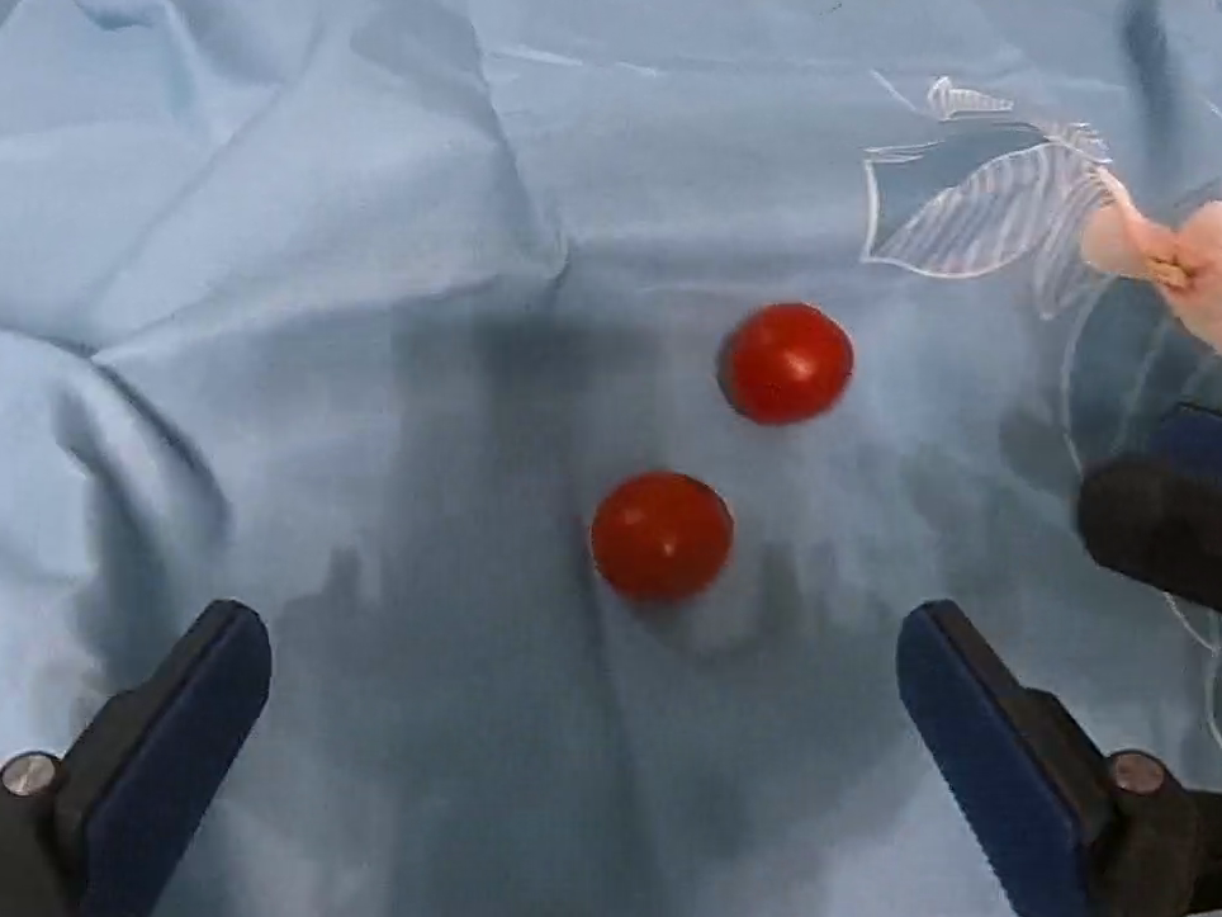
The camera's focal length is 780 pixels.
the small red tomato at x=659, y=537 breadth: 3cm
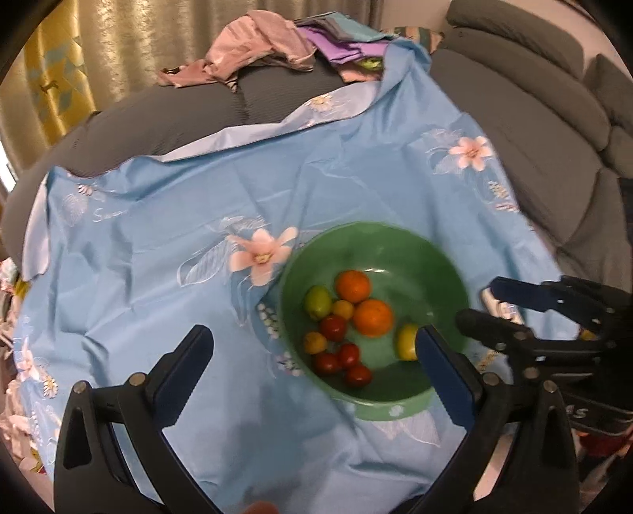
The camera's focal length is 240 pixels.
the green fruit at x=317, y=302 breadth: 3cm
